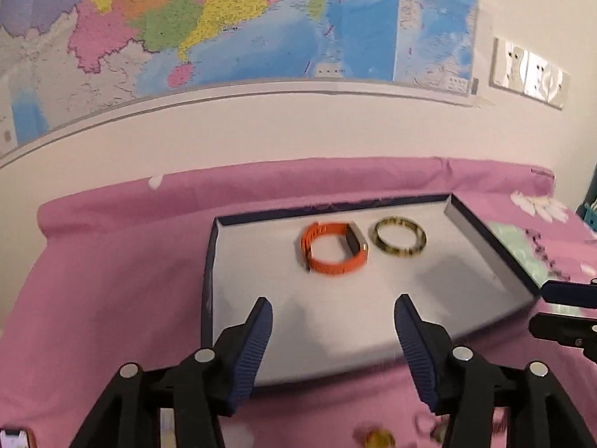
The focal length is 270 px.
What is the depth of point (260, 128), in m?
0.331
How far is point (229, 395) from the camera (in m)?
0.063
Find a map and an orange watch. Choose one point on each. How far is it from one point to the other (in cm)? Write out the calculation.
Map: at (252, 29), depth ≈ 24.7 cm
Orange watch: at (357, 245), depth ≈ 26.6 cm
Offset across the image ≈ 28.0 cm
Depth offset = 26.6 − 24.7 = 1.9 cm
Straight-line distance = √(offset across the image² + depth offset²) = √(28.0² + 1.9²) = 28.1 cm
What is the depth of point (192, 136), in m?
0.311
